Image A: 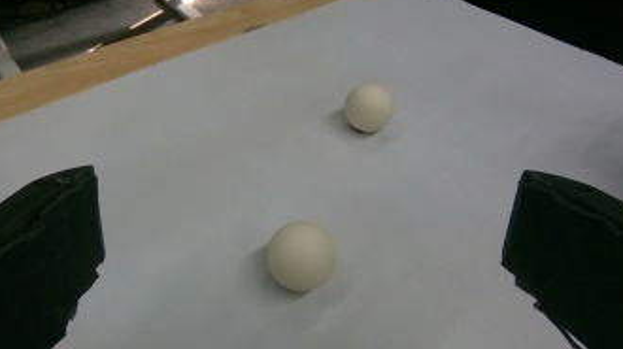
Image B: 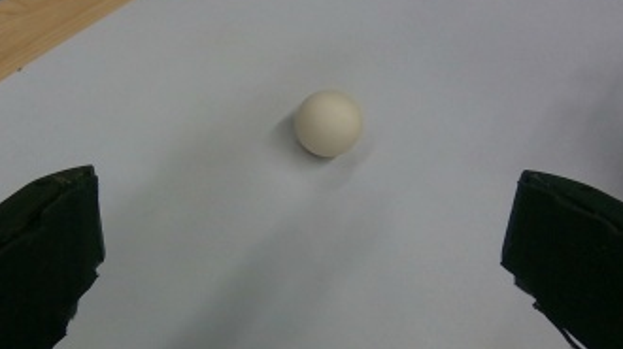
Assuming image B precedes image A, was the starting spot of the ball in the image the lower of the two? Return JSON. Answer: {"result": "no"}
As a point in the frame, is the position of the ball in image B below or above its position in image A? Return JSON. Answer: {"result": "above"}
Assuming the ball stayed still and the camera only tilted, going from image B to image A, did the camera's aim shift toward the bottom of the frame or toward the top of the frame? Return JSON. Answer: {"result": "toward the top of the frame"}
